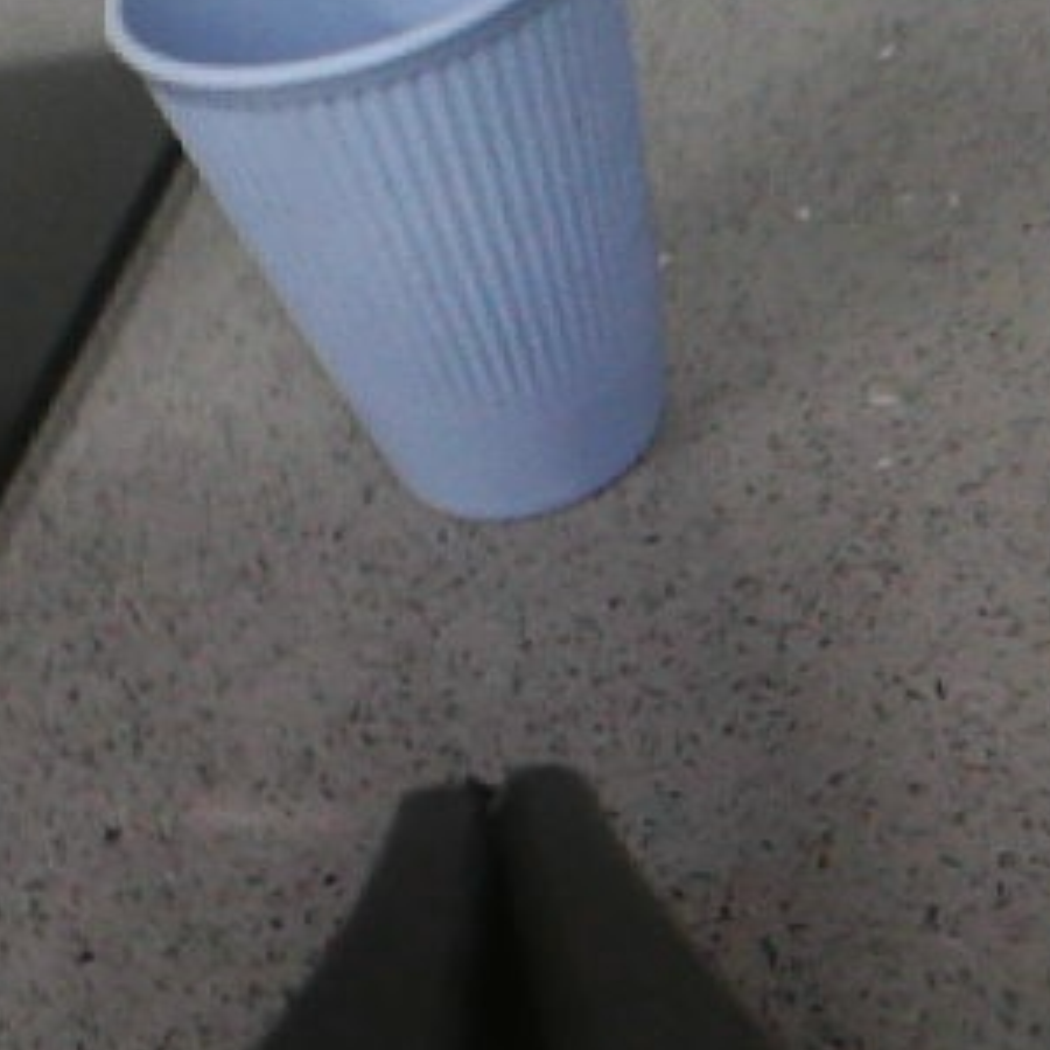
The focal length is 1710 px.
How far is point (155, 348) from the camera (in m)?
0.387
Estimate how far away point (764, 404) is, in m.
0.320
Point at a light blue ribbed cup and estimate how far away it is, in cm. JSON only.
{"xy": [372, 159], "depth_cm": 24.6}
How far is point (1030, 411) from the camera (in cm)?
30.2
